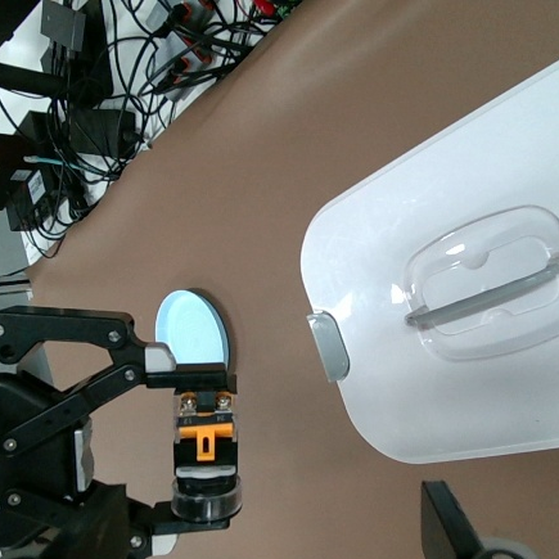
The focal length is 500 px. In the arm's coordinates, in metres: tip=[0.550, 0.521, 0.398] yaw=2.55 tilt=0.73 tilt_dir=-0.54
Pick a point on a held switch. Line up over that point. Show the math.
Held switch: at (206, 438)
Spot straight below the gripper: (524, 352)
Gap right in the picture ≈ -0.083 m
Gap up in the picture ≈ -0.015 m
Picture right, in the arm's axes = (cos(yaw), sin(yaw)) = (cos(2.55), sin(2.55)) = (-0.830, 0.558)
Picture up, in the arm's axes = (-sin(yaw), cos(yaw)) = (-0.558, -0.830)
Move = gap right * picture right + gap up * picture up = -0.083 * (-0.830, 0.558) + (-0.015) * (-0.558, -0.830) = (0.077, -0.034) m
Goal = tip + move = (0.550, 0.521) + (0.077, -0.034) = (0.627, 0.487) m
Length of the move = sqrt(0.077^2 + (-0.034)^2) = 0.084 m
Lined up to begin with (within 0.02 m)? 0.084 >= 0.02, so no
